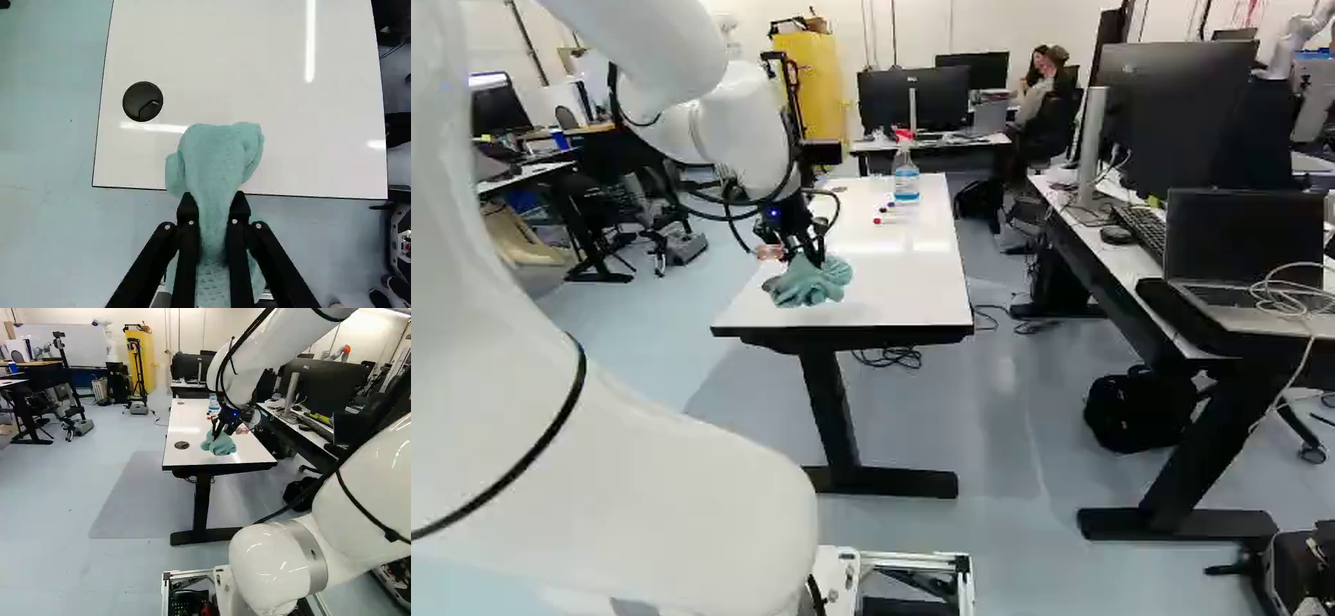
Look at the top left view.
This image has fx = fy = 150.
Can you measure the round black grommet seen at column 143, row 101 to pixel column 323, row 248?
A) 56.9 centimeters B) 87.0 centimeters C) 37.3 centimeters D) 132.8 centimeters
D) 132.8 centimeters
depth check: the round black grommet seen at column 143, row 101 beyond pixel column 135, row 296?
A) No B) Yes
B) Yes
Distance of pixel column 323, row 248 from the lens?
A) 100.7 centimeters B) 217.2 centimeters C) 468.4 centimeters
A) 100.7 centimeters
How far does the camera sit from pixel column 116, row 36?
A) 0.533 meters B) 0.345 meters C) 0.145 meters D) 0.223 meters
B) 0.345 meters
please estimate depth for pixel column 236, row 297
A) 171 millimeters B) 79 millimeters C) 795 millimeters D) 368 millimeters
B) 79 millimeters
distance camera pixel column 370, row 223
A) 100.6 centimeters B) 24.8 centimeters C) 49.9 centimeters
A) 100.6 centimeters
